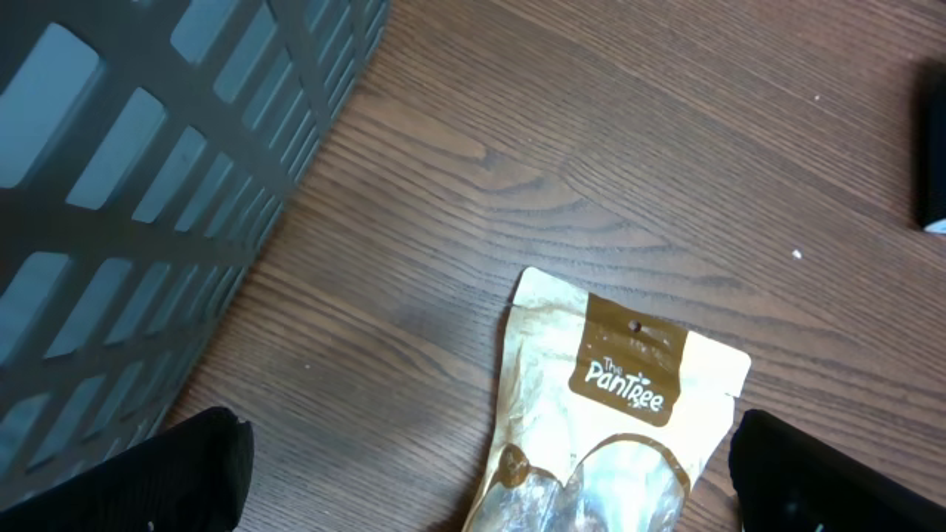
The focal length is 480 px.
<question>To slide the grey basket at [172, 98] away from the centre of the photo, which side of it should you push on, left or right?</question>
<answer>Right</answer>
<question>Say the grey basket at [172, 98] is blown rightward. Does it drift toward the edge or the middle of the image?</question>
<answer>The middle</answer>
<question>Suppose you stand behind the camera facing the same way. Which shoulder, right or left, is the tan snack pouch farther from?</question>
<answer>Left</answer>
